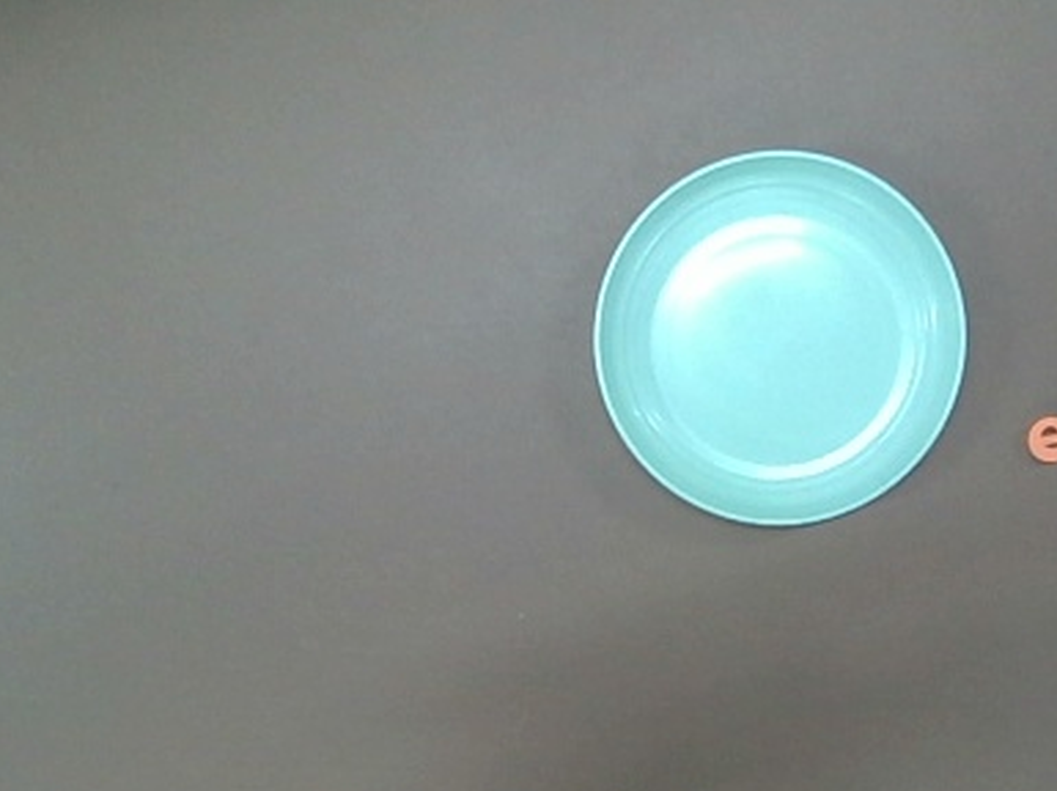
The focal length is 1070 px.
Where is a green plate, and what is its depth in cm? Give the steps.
Position in the image: (781, 339)
Endpoints: (781, 152), (781, 525)
Apparent size = 525 − 152 = 373 px
Physical size ≈ 19.9 cm
Depth = focal length × physical size ÷ apparent size = 1070 × 19.9 ÷ 373 = 57.1 cm
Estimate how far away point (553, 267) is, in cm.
58.5
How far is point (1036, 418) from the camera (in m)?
0.594
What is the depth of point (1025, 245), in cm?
58.3
